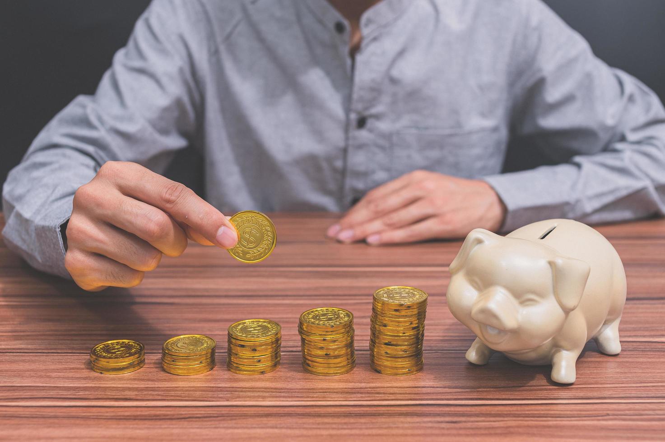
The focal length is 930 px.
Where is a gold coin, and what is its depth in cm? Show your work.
Position in the image: (400, 296)
Opposite edges: (374, 296), (427, 297)
Span in the image = √((427 - 374)² + (297 - 296)²) = 53 px
Physical span ≈ 3.2 cm
Depth = focal length × physical span / span in the image = 930 × 3.2 / 53 = 56.2 cm
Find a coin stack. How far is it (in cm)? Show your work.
Position in the image: (397, 330)
Opposite edges: (394, 375), (401, 286)
Span in the image = √((401 - 394)² + (375 - 286)²) = 89 px
Physical span ≈ 5.3 cm
Depth = focal length × physical span / span in the image = 930 × 5.3 / 89 = 55.4 cm
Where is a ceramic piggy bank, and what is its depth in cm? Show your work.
Position in the image: (538, 294)
Opposite edges: (448, 288), (625, 299)
Span in the image = √((625 - 448)² + (299 - 288)²) = 177 px
Physical span ≈ 9.8 cm
Depth = focal length × physical span / span in the image = 930 × 9.8 / 177 = 51.5 cm
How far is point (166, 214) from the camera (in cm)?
58.9
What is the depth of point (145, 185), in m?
0.591
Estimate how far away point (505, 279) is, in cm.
50.1
